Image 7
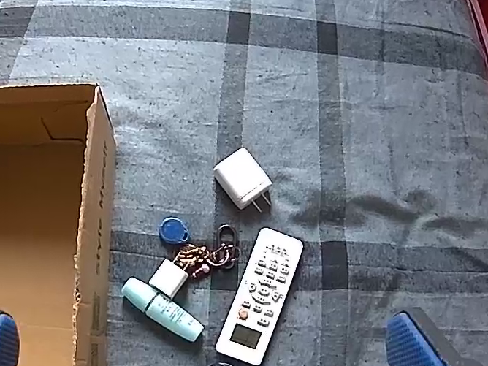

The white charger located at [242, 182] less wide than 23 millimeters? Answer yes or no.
No.
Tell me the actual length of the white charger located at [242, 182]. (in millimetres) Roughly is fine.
69
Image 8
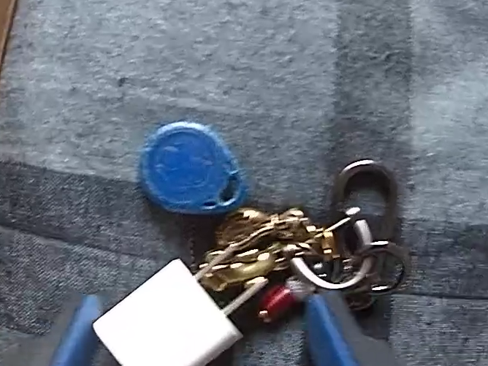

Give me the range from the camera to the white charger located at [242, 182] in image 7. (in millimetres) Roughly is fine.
464
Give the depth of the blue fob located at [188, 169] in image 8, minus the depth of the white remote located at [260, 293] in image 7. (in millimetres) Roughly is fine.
-303
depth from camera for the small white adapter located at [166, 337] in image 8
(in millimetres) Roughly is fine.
111
